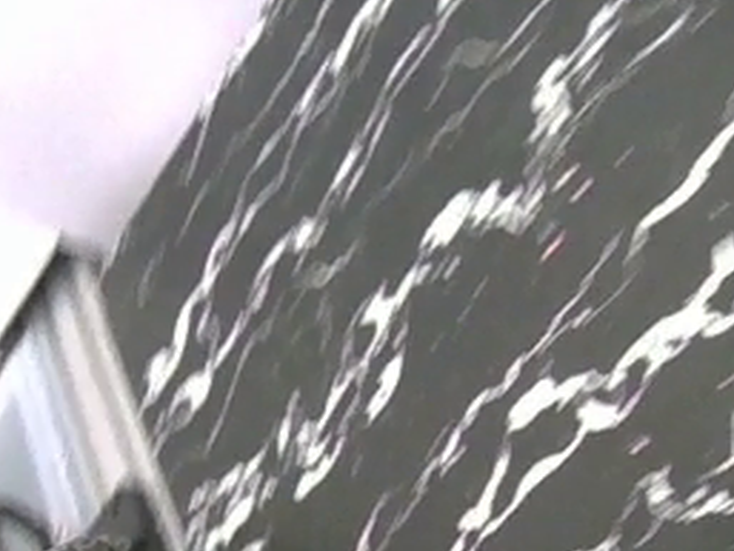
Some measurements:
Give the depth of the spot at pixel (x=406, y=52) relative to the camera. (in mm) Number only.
603
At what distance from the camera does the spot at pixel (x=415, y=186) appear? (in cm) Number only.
56.2
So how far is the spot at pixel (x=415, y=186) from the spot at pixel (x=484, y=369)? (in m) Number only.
0.109
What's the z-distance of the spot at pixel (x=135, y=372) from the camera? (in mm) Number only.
710
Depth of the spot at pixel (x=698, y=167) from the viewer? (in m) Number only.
0.437
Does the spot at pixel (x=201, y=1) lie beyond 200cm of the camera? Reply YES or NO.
NO
